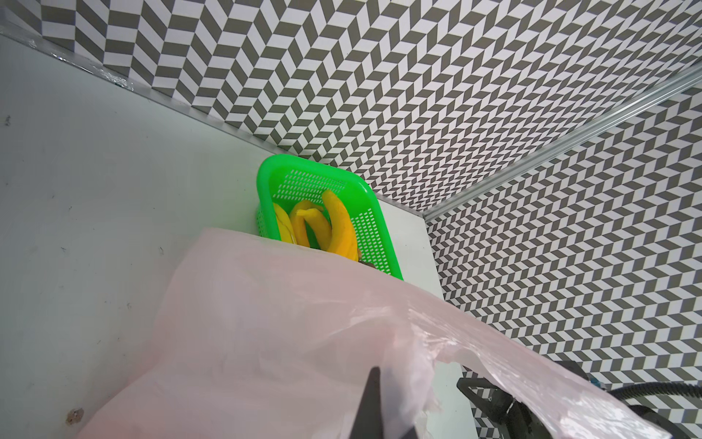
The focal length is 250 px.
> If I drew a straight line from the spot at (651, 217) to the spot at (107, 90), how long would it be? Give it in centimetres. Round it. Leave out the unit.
106
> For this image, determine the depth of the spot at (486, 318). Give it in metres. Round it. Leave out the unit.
0.79
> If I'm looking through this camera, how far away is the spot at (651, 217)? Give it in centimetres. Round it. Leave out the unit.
58
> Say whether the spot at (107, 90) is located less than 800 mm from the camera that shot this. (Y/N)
Y
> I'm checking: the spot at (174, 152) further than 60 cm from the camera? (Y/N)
N
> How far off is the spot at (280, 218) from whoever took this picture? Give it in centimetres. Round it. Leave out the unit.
41
